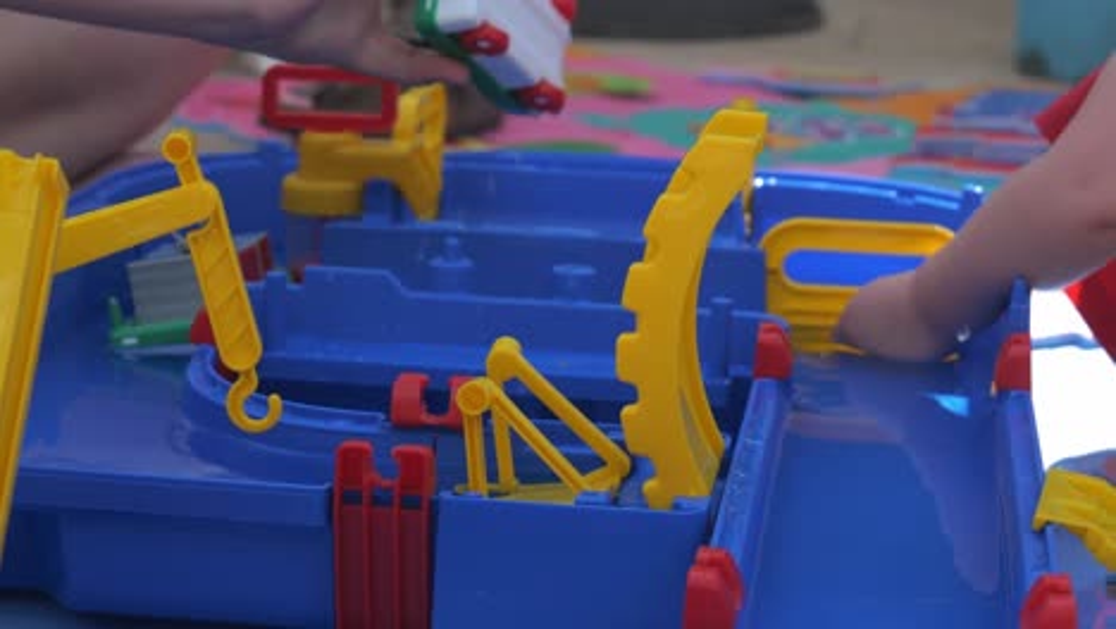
**Question:** What's the distance to the yellow plastic lever @ (673,313) from the camera position? A rough figure will do. Don't use digits.
**Answer:** One hundred twenty-nine centimetres.

**Question:** what length is the yellow plastic lever @ (673,313)
A rough figure will do. Don't use digits.
**Answer:** Nineteen centimetres.

